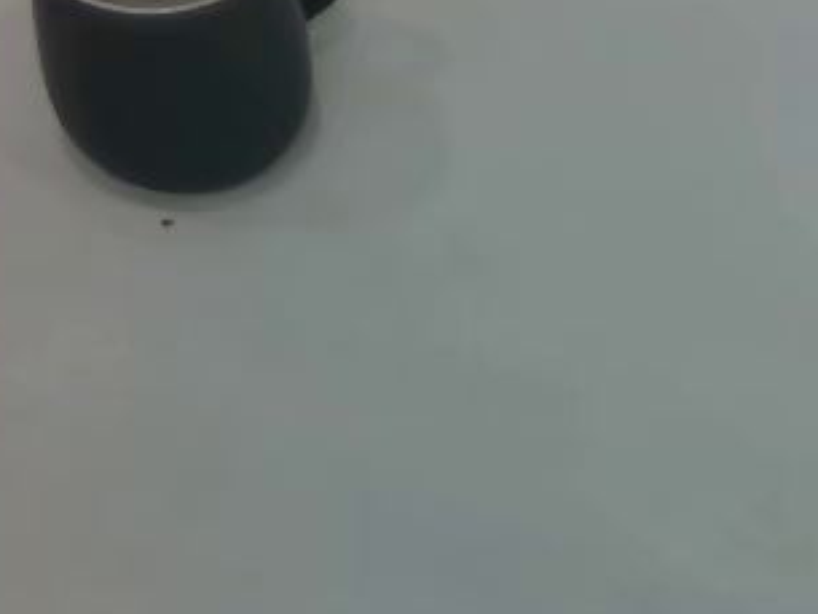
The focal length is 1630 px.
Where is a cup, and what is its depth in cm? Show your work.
Position in the image: (172, 6)
Endpoints: (34, 8), (306, 40)
Apparent span = √((306 - 34)² + (40 - 8)²) = 274 px
Real span ≈ 9.2 cm
Distance = focal length × real span / apparent span = 1630 × 9.2 / 274 = 54.7 cm
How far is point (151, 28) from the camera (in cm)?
53.4
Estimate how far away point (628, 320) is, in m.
0.579
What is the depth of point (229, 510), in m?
0.532
